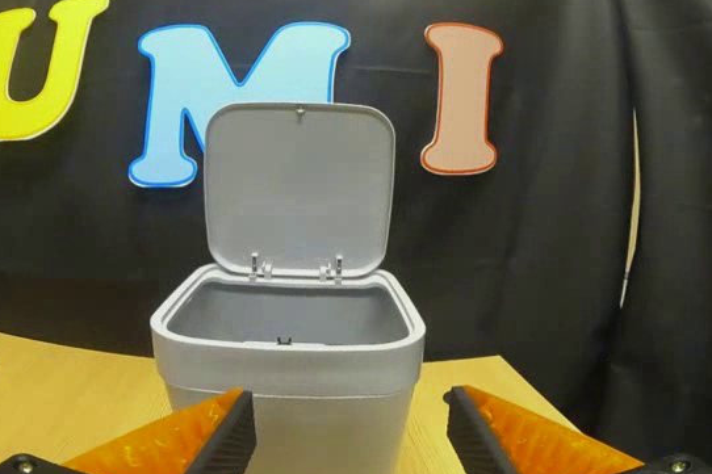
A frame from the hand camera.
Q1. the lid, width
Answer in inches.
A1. approx. 7.4 inches

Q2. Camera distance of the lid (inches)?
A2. approx. 15.8 inches

